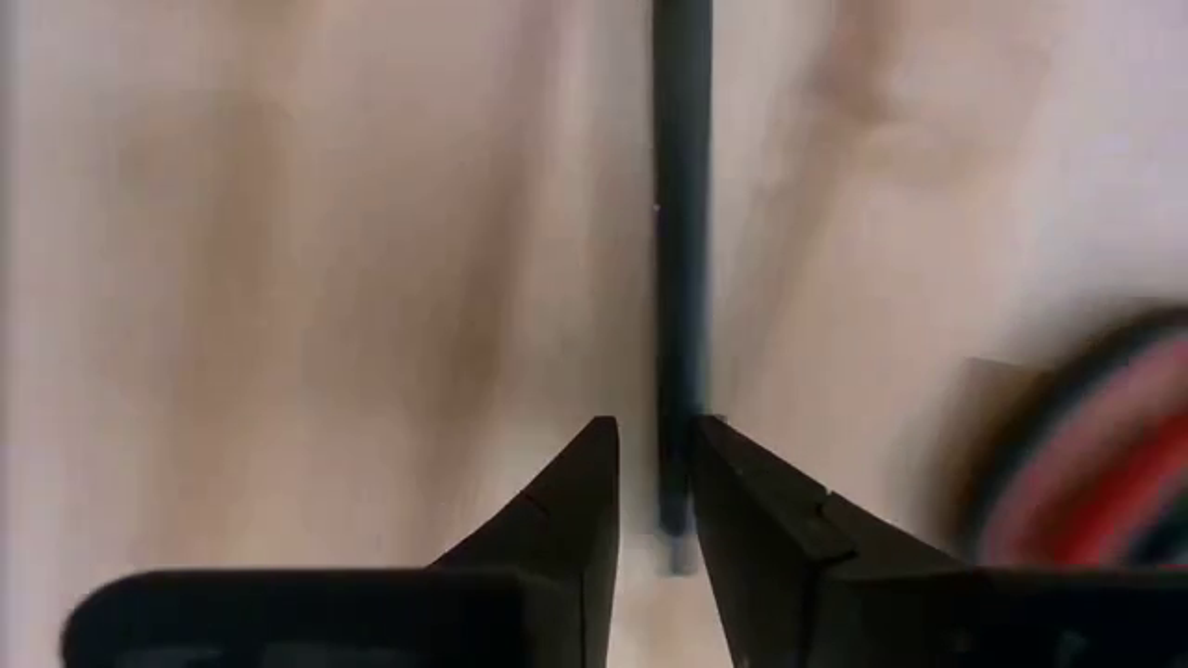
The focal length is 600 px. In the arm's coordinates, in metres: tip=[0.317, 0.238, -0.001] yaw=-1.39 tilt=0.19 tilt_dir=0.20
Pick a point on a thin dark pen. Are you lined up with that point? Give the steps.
Thin dark pen: pixel (678, 221)
Going straight down, the gripper lands at: (662, 427)
Gap right in the picture ≈ 0.002 m
Gap up in the picture ≈ 0.038 m
Picture right, in the arm's axes = (cos(yaw), sin(yaw)) = (cos(-1.39), sin(-1.39)) = (0.180, -0.984)
Picture up, in the arm's axes = (-sin(yaw), cos(yaw)) = (0.984, 0.180)
Move = gap right × picture right + gap up × picture up = 0.002 × (0.180, -0.984) + 0.038 × (0.984, 0.180) = (0.038, 0.005) m
Goal = tip + move = (0.317, 0.238) + (0.038, 0.005) = (0.355, 0.243) m
Distance to move = √(0.038² + 0.005²) = 0.038 m
Lined up (within 0.02 m)? 0.038 ≥ 0.02, so no
